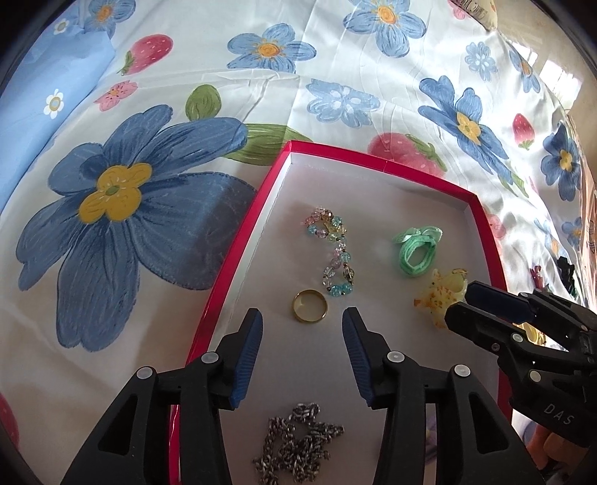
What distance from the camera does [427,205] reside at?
0.210 m

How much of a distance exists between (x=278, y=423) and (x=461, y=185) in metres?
0.319

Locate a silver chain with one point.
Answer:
(299, 440)

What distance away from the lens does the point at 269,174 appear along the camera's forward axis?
178 millimetres

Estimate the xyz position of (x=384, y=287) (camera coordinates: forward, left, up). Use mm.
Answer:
(162, -61, -23)

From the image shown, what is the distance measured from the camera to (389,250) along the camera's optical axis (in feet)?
0.586

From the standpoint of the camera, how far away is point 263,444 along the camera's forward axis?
0.328 feet

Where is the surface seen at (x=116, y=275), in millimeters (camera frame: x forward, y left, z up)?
(130, 133, -14)

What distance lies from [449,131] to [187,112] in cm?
42.3

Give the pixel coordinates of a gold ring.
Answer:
[309, 307]

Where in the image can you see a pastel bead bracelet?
(345, 257)

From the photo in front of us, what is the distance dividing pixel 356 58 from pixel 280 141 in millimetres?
255

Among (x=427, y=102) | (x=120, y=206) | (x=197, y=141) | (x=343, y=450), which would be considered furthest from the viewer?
(x=427, y=102)

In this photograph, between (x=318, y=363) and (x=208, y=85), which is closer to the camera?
(x=318, y=363)

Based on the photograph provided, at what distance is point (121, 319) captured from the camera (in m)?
0.117

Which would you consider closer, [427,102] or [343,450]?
[343,450]

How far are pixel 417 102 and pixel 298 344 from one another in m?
0.449

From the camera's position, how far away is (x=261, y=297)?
5.86 inches

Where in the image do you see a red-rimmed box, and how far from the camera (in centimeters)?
[239,261], 14.6 centimeters

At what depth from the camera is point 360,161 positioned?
8.35 inches

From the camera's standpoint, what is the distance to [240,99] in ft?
0.801

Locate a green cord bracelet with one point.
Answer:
(416, 251)
